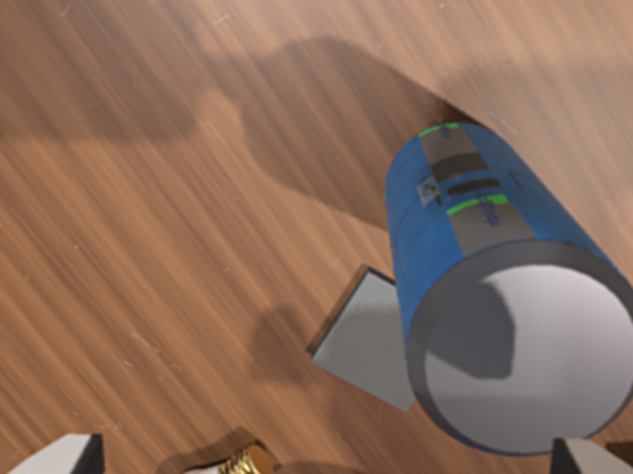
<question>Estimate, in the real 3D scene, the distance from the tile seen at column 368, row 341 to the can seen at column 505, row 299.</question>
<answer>150 millimeters or so.</answer>
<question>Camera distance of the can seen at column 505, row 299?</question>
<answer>Estimated at 157 millimeters.</answer>
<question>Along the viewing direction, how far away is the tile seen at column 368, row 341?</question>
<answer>303 millimeters.</answer>
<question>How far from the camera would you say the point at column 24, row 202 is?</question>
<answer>Estimated at 298 millimeters.</answer>
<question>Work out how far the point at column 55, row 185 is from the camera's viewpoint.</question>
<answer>295 millimeters.</answer>
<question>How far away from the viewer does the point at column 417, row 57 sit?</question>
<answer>It's roughly 271 millimeters from the lens.</answer>
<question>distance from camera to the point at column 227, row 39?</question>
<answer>Depth: 273 millimeters.</answer>
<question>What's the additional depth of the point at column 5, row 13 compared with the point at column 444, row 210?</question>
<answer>It's 82 millimeters deeper.</answer>
